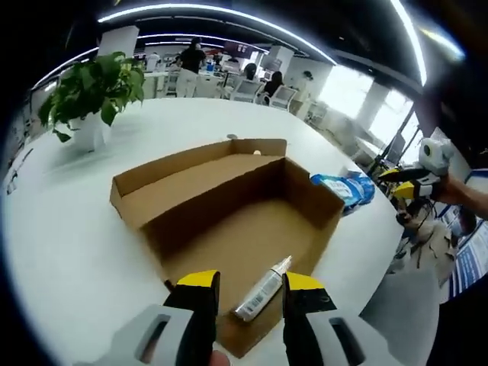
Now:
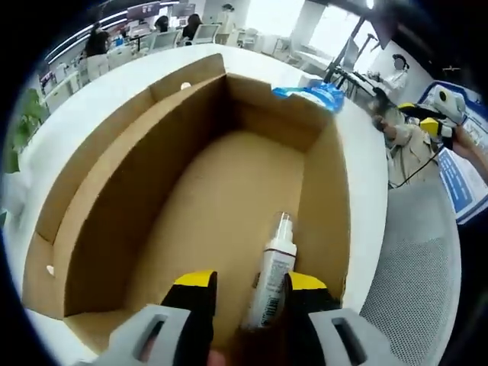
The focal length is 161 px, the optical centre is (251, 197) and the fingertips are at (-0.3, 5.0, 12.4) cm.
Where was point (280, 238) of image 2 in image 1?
[280, 266]
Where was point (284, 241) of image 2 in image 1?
[282, 269]
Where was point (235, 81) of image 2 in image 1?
[289, 163]
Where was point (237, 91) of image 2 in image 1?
[289, 170]
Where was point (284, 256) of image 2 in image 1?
[279, 277]
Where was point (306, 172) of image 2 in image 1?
[314, 241]
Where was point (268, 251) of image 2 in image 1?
[270, 270]
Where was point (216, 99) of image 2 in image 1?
[273, 171]
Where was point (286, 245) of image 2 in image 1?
[282, 271]
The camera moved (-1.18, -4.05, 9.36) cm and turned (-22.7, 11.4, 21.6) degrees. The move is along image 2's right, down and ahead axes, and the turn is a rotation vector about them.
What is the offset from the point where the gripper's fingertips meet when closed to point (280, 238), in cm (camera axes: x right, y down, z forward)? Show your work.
Same point in image 1: (280, 266)
Lens distortion: too large to triangulate
Depth by eye ≈ 14.2 cm
Right of the camera ≈ 2.7 cm
Down from the camera ≈ 3.7 cm
From the fingertips = (right, down, depth) - fingertips = (2.7, 3.7, 14.2) - (-0.3, 5.0, 12.4) = (3.0, -1.3, 1.8) cm
Between the fingers? no
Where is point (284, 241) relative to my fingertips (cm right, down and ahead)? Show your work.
Same point in image 1: (282, 269)
Lens distortion: too large to triangulate
Depth by eye ≈ 13.9 cm
Right of the camera ≈ 3.0 cm
Down from the camera ≈ 3.9 cm
From the fingertips = (right, down, depth) - fingertips = (3.0, 3.9, 13.9) - (-0.3, 5.0, 12.4) = (3.3, -1.1, 1.5) cm
Between the fingers? maybe
